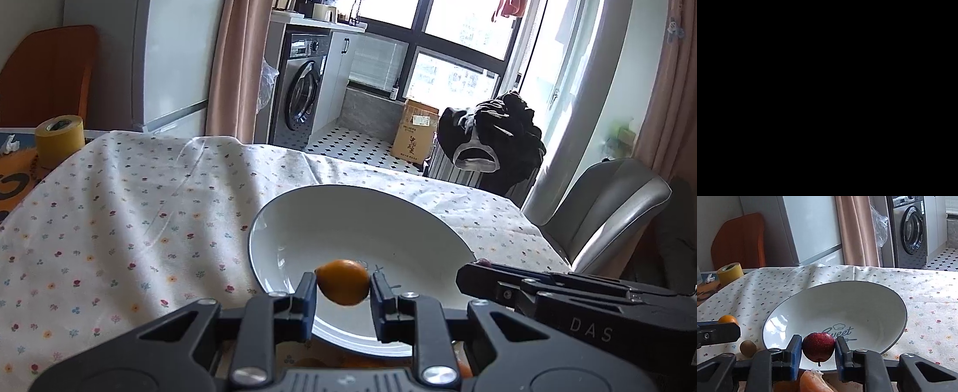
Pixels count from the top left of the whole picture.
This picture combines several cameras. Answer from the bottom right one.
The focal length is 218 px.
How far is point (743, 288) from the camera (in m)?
0.538
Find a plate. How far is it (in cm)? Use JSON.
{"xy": [886, 300], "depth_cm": 32.4}
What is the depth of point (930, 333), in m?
0.274
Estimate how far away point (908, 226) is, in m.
1.687
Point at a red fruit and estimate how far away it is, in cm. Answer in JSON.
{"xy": [818, 347], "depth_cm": 12.2}
